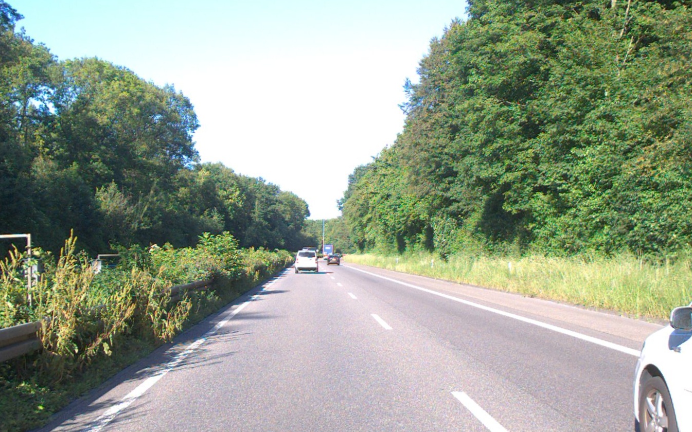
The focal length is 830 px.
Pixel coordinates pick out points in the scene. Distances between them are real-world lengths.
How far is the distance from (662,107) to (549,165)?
8.58 m

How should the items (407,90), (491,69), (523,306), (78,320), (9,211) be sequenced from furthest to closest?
(407,90) → (9,211) → (491,69) → (523,306) → (78,320)

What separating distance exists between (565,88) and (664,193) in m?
12.2

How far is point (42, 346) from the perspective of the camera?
8.63m

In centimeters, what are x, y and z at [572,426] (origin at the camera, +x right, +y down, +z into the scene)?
(209, 185, 766)

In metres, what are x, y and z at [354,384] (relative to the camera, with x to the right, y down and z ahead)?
(0.11, 1.97, 10.09)

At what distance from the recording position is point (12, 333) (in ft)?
27.1

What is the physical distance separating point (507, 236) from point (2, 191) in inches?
1230

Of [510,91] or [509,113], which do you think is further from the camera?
[510,91]

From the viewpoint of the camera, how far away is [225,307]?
23.8 meters

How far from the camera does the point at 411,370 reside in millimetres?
11421

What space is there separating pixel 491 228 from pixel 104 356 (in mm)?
43532

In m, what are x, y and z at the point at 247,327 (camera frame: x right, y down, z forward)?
(-2.12, 2.29, 17.71)

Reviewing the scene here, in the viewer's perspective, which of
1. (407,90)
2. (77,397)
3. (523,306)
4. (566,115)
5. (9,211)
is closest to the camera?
(77,397)

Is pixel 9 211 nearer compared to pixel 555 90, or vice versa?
pixel 555 90

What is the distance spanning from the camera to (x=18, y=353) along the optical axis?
320 inches

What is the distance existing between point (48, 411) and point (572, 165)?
32.3m

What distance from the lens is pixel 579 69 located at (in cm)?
3592

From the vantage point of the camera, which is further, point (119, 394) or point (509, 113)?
point (509, 113)

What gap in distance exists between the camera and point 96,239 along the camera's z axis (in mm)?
72926

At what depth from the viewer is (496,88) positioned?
1671 inches

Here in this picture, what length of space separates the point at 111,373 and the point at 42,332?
1558 millimetres

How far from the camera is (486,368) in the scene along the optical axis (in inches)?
461
